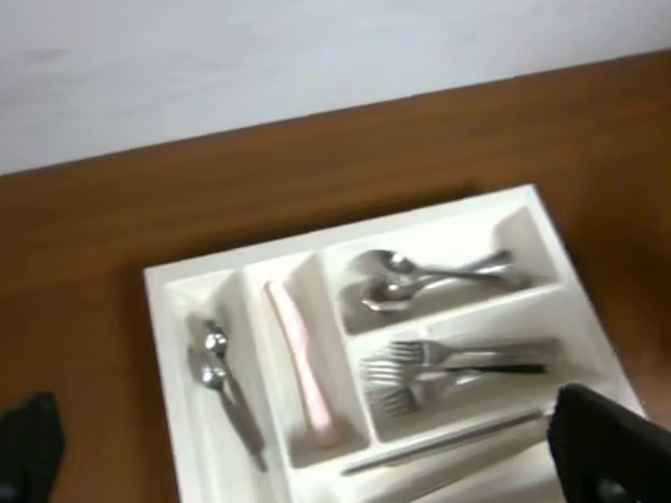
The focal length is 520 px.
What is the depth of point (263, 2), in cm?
49.7
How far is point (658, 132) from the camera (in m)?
0.698
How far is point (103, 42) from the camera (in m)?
0.488
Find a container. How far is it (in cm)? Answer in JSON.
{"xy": [172, 409], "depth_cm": 47.3}
